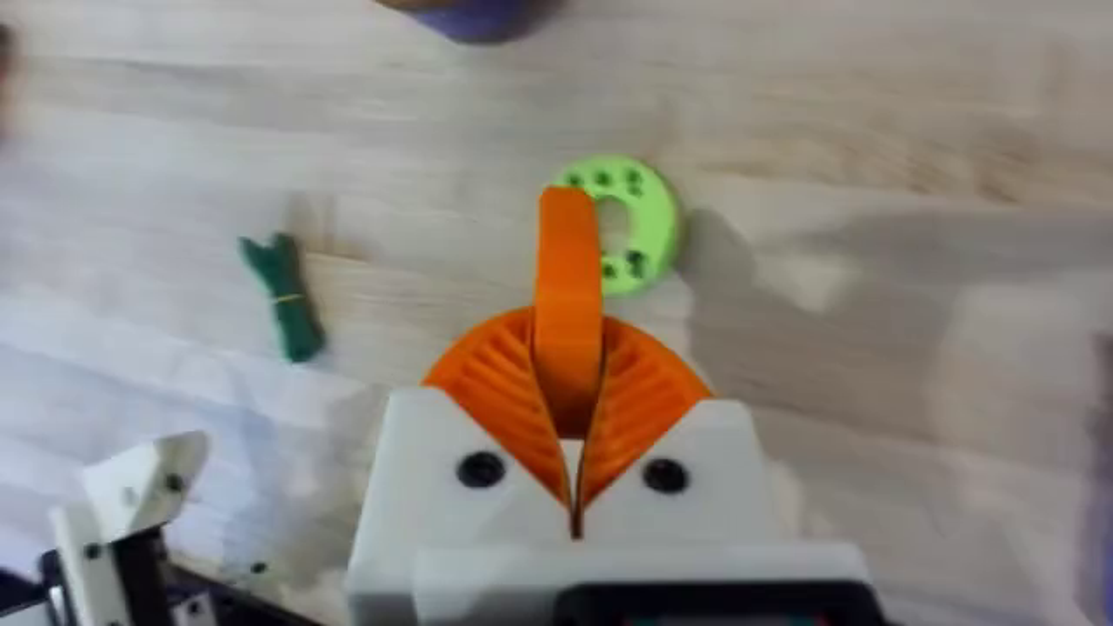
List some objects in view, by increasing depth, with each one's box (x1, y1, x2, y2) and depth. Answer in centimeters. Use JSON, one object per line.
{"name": "lime green ring", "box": [553, 155, 680, 296], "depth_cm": 39.1}
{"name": "green cable bundle", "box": [240, 233, 325, 362], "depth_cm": 48.5}

